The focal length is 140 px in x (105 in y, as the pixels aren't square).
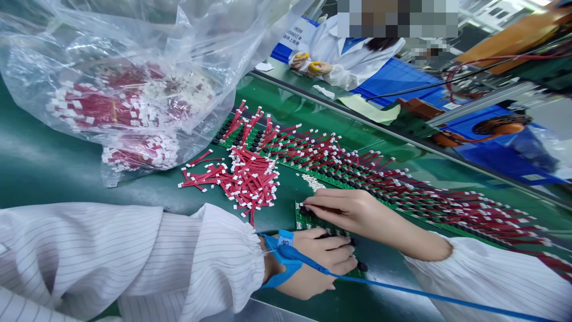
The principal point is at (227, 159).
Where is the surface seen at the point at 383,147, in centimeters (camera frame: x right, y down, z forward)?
(74.6, -7.8, 67.5)

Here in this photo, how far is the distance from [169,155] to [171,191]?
0.069 metres

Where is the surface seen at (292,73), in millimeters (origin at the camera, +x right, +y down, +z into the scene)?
(323, -578, 716)

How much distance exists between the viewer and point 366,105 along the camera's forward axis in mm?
663

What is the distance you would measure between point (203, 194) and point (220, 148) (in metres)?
0.110

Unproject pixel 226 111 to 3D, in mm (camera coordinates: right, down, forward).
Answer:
(-3, -113, 249)

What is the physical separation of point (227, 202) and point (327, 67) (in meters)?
0.934

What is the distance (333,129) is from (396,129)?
381mm

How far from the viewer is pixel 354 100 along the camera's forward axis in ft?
2.201

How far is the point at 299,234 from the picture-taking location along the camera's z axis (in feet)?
0.603

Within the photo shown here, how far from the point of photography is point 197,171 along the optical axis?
0.219 metres

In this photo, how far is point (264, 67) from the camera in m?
0.585

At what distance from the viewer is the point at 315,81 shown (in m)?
0.737

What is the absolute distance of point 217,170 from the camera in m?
0.217

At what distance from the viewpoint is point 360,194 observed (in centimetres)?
16.1

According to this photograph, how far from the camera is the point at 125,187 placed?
18.7cm
